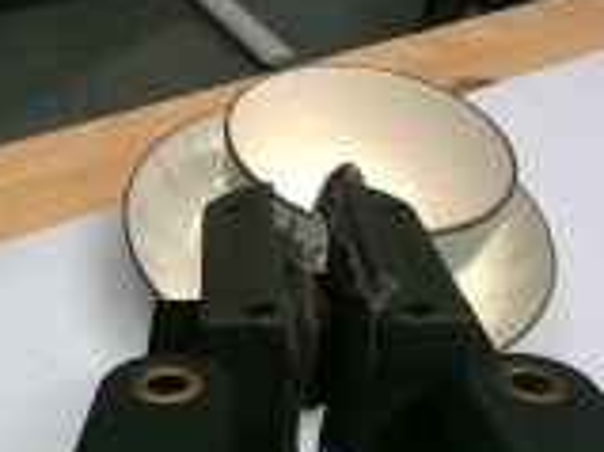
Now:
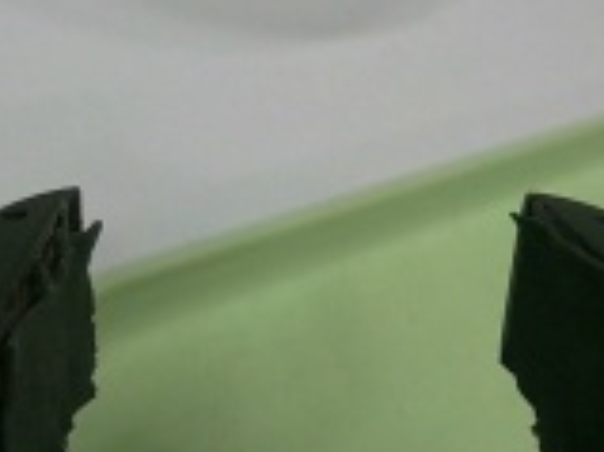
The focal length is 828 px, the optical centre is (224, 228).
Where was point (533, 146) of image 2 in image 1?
out of view
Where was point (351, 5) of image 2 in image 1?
hidden
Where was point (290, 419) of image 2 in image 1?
out of view
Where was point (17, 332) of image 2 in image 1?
on the gripper
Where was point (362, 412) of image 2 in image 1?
out of view
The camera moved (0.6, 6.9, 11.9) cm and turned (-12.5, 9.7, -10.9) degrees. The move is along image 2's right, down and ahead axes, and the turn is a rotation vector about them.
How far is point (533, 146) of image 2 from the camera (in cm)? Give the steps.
Match in image 1: out of view, so can't triangulate
Estimated depth ≈ 19.3 cm
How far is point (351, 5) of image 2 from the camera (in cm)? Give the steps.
Match in image 1: hidden, so can't triangulate
Estimated depth ≈ 22.6 cm
